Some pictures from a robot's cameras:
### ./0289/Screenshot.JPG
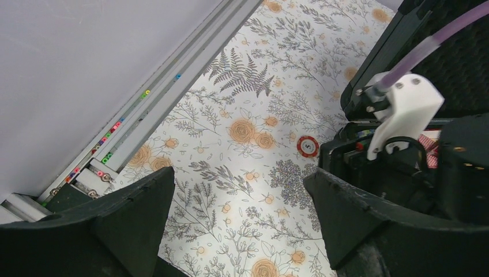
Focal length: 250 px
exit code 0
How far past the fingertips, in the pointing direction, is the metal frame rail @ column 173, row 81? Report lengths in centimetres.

29.7 centimetres.

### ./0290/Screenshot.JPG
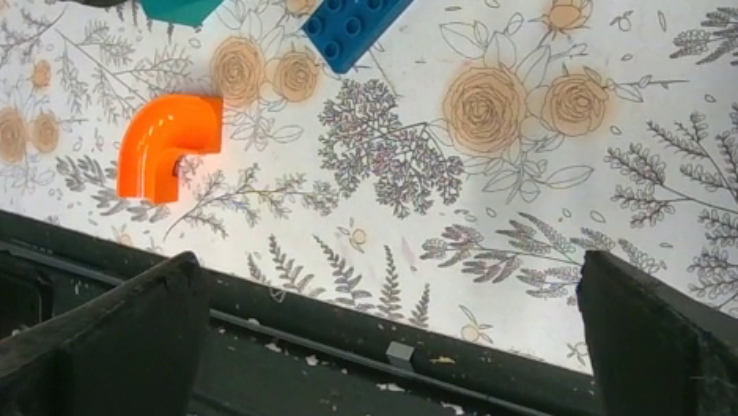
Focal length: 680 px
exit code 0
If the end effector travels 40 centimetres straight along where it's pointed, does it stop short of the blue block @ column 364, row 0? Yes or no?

No.

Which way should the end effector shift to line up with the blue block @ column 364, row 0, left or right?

Left.

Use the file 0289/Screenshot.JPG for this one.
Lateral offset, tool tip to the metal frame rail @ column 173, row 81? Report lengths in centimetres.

Left by 13.2 centimetres.

